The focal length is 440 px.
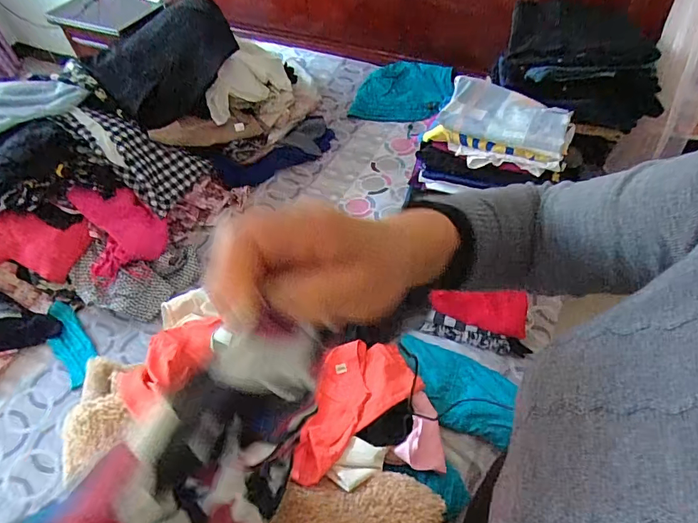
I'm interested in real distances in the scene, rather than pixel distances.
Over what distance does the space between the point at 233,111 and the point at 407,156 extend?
54.1 cm

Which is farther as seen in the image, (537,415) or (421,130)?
(421,130)

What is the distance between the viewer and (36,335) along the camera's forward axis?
3.362ft

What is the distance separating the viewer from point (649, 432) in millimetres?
183

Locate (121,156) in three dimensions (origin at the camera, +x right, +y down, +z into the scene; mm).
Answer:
(-570, -262, 1096)

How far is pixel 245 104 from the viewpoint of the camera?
1347 mm

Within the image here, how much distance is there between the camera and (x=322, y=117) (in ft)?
4.994

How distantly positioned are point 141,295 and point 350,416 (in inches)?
23.32

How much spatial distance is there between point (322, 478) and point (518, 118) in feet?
2.472

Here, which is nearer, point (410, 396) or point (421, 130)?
point (410, 396)

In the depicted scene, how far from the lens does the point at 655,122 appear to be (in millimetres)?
1004

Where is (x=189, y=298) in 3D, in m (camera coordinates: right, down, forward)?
(-0.346, 0.080, 0.954)

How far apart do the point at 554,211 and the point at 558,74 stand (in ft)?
2.434

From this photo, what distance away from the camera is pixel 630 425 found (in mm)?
190

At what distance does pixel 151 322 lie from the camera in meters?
1.041

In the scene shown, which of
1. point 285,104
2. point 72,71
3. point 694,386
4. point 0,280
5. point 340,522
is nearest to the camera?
point 694,386

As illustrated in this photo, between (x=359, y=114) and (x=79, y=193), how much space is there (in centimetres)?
91.9

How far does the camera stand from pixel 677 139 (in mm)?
1033

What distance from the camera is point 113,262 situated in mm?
1038

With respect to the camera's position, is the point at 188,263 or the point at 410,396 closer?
the point at 410,396

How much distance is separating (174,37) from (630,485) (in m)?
1.317

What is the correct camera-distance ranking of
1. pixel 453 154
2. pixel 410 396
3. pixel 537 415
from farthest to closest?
pixel 453 154
pixel 410 396
pixel 537 415

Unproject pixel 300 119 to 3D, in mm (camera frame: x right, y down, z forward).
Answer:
(-159, -470, 1448)
